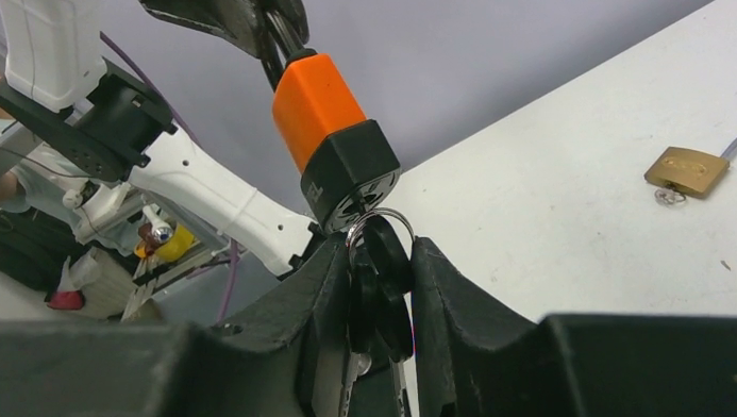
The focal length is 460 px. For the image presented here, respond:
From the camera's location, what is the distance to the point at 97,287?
235.5cm

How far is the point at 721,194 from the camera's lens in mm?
466

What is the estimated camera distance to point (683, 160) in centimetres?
49.8

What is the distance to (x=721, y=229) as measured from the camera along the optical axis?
0.443 m

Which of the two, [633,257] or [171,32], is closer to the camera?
[633,257]

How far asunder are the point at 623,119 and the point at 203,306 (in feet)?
2.456

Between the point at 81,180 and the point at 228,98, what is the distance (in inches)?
34.56

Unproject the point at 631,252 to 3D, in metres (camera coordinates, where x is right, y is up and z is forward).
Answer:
(0.281, -0.047, 0.481)

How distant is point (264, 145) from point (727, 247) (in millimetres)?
644

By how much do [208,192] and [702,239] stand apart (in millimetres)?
510

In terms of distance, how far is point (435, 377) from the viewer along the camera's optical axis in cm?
8.5

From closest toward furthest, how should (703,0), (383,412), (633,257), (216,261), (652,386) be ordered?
1. (652,386)
2. (633,257)
3. (383,412)
4. (703,0)
5. (216,261)

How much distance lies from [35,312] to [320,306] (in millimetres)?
2810

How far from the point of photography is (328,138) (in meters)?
0.126

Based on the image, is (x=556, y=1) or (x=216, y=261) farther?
(x=216, y=261)

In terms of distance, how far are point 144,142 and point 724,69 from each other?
703mm

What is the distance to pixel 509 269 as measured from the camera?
1.810 ft

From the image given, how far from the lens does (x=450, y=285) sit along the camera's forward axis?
0.098 meters

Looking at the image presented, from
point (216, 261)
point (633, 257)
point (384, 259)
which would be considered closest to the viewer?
point (384, 259)

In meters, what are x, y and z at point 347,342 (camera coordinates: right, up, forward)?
(-0.006, -0.037, 0.131)

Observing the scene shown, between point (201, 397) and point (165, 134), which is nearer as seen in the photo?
point (201, 397)

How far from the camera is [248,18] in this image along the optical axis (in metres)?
0.141

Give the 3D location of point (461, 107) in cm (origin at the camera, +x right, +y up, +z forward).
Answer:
(15.7, 17.0, 77.0)
